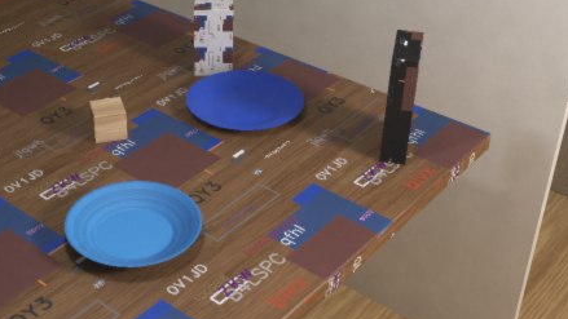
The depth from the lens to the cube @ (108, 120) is 1.28 m.
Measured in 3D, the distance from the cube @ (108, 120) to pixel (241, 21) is 0.76 m.
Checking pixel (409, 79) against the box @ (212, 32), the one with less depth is pixel (409, 79).
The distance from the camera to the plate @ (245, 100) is 1.41 m.
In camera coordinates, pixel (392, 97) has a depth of 1.23 m.
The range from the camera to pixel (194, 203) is 1.15 m.
